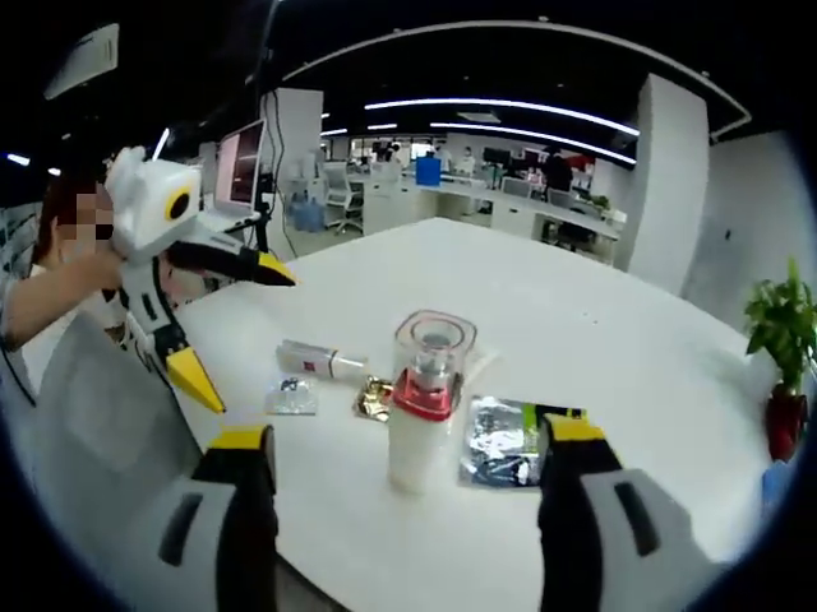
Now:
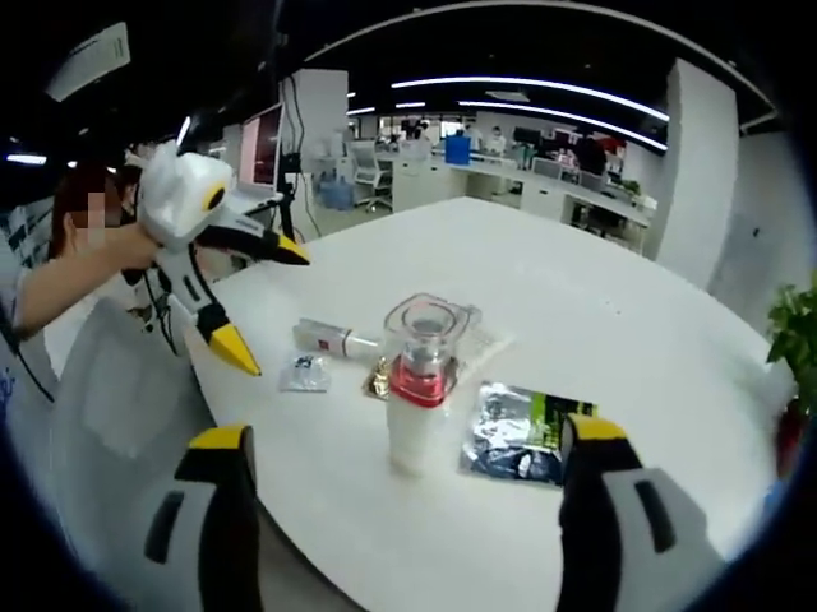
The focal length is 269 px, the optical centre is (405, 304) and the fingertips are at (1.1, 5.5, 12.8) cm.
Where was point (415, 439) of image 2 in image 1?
[419, 455]
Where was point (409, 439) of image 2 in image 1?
[412, 455]
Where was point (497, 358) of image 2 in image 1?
[485, 372]
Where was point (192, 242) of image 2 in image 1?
[156, 257]
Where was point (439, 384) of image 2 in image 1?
[446, 398]
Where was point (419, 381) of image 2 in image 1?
[426, 396]
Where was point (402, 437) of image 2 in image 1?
[405, 454]
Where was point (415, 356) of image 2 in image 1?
[423, 370]
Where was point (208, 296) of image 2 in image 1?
[167, 316]
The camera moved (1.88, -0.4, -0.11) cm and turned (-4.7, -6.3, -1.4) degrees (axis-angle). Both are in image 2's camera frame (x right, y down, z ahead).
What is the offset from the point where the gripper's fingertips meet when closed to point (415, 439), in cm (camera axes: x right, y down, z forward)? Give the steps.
Match in image 1: (419, 455)
Lens distortion: large, but it mostly cancels out here
With the camera's turn undone = (419, 455) rotated by (4.7, 6.3, 1.4) degrees = (444, 429)
Parallax in x = 444 - 415 = 29 px
Pixels from centre = 444 - 405 = 39 px
Depth = (focal length · move right - pixels from centre · move ahead) / parallax = (269 · 1.88 - 39 · (-0.11)) / 29 = (505.72 - (-4.29)) / 29 = 510.01 / 29 = 17.6 cm
Right of the camera ≈ 0.7 cm
Down from the camera ≈ 9.7 cm
From the fingertips = (right, down, depth) - fingertips = (0.7, 9.7, 17.6) - (1.1, 5.5, 12.8) = (-0.4, 4.2, 4.8) cm
If I closed now, would that point be between the fingertips? no
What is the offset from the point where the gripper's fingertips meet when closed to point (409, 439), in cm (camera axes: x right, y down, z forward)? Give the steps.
Match in image 1: (412, 455)
Lens distortion: large, but it mostly cancels out here
With the camera's turn undone = (412, 455) rotated by (4.7, 6.3, 1.4) degrees = (438, 429)
Parallax in x = 438 - 409 = 29 px
Pixels from centre = 438 - 405 = 33 px
Depth = (focal length · move right - pixels from centre · move ahead) / parallax = (269 · 1.88 - 33 · (-0.11)) / 29 = (505.72 - (-3.63)) / 29 = 509.35 / 29 = 17.6 cm
Right of the camera ≈ 0.2 cm
Down from the camera ≈ 9.7 cm
From the fingertips = (right, down, depth) - fingertips = (0.2, 9.7, 17.6) - (1.1, 5.5, 12.8) = (-0.9, 4.2, 4.8) cm
If I closed now, would that point be between the fingertips? no
